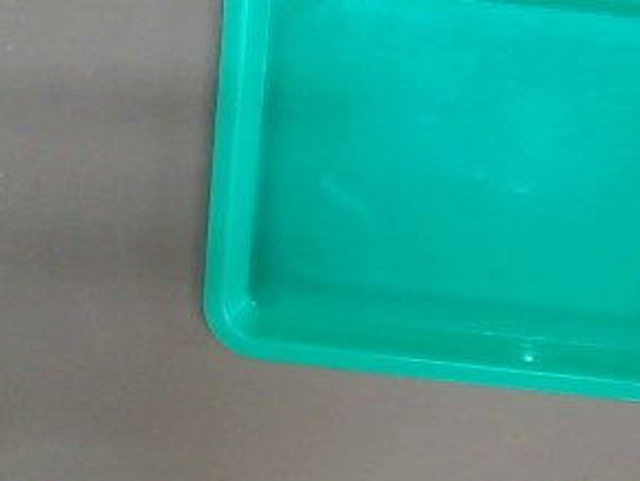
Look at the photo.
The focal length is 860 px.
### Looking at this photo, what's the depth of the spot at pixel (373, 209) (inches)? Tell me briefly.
Approximately 21.9 in.

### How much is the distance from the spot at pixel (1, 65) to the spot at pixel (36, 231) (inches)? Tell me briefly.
It comes to 4.4 in.

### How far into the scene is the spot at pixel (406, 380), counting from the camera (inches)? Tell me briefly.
23.1 in from the camera.

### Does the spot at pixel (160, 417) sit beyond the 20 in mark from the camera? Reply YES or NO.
YES

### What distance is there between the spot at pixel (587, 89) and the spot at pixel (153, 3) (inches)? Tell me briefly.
The distance is about 10.8 in.

